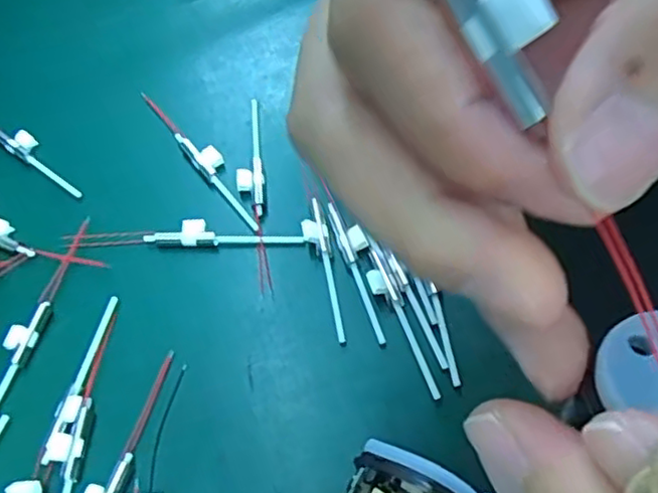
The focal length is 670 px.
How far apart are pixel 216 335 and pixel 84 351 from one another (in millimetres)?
47

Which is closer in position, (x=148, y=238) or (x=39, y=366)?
(x=39, y=366)

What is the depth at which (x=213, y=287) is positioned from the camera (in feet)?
0.805

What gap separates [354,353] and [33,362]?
111mm

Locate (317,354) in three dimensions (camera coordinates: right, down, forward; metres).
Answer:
(-0.004, 0.037, 0.227)

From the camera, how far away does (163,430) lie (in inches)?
8.40

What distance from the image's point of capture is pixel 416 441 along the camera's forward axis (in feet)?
0.678

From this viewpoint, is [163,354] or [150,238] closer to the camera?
[163,354]

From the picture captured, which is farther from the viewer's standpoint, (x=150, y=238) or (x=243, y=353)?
(x=150, y=238)

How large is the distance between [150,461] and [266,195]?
0.350ft

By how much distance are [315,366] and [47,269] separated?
108 mm

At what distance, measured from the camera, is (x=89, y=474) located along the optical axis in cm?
20.7

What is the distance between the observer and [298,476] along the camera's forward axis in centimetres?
20.7

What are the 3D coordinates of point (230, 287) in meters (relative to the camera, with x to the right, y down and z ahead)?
(-0.036, 0.015, 0.245)

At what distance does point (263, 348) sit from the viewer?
229mm

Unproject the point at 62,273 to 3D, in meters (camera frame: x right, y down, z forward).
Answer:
(-0.098, 0.010, 0.247)

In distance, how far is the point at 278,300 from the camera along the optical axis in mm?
240

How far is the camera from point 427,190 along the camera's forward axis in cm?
9.7

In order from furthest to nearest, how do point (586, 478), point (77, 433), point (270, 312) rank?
point (270, 312), point (77, 433), point (586, 478)

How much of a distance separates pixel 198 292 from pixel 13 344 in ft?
0.216

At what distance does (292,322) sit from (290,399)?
0.092 ft

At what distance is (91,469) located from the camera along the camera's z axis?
0.208 metres

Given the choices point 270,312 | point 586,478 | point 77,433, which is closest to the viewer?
point 586,478
